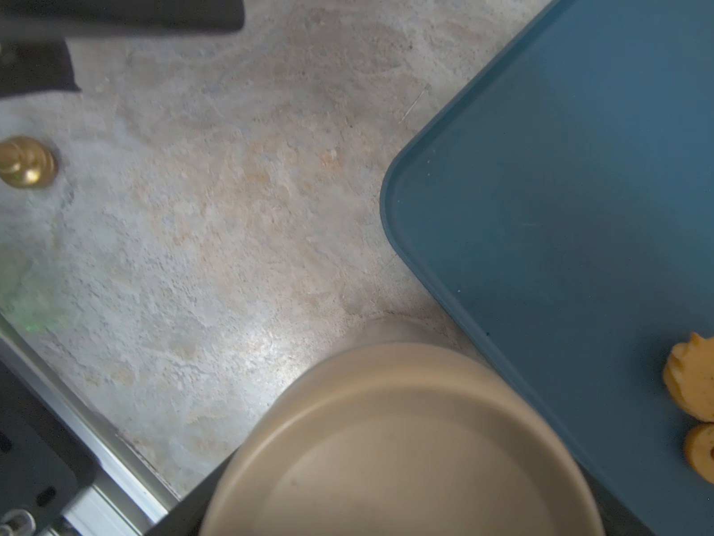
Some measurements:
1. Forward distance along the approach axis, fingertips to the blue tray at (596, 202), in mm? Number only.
109
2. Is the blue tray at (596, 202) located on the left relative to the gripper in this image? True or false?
false
